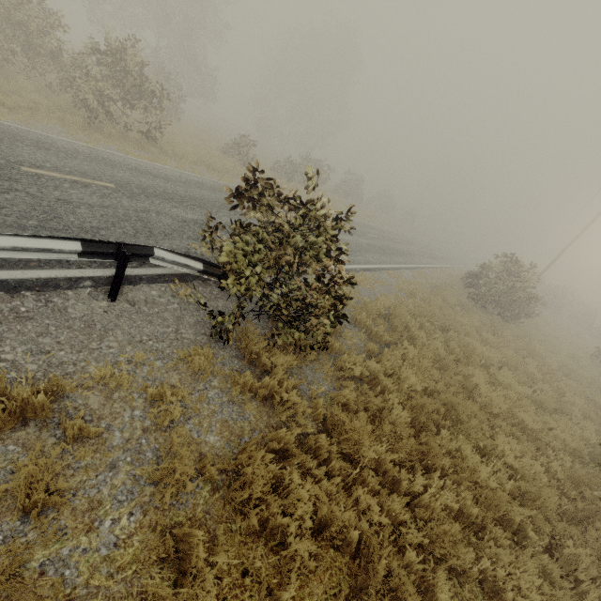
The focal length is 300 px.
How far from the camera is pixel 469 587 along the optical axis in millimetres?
3566

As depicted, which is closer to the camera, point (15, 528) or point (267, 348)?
point (15, 528)

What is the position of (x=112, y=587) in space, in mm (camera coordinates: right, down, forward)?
(-1413, 2154, 2256)

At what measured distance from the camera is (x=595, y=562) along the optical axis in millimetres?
4188

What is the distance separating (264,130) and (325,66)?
11790 millimetres

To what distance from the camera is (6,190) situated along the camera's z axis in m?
5.26

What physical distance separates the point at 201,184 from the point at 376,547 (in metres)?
12.0

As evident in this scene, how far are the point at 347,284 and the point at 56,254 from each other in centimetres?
392

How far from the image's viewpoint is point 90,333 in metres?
3.92

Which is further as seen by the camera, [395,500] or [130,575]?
[395,500]

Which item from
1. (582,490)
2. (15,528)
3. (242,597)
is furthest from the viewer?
(582,490)

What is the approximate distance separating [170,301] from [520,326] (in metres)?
19.5

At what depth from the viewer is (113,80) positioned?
39.2ft

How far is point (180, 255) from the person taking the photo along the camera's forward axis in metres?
5.36

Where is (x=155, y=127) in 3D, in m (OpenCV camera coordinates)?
(-6.36, -7.59, 13.17)

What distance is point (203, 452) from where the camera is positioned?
3334mm

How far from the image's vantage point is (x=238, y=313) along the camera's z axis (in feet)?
13.6

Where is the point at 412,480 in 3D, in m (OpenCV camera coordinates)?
(1.56, 2.50, 4.18)

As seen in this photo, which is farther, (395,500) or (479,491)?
(479,491)

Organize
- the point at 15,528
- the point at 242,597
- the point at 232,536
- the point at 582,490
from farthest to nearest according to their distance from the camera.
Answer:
the point at 582,490 > the point at 232,536 > the point at 242,597 > the point at 15,528

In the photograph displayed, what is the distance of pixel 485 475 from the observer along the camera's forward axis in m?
4.60

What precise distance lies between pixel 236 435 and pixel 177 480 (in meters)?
0.86

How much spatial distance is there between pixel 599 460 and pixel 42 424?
37.6ft
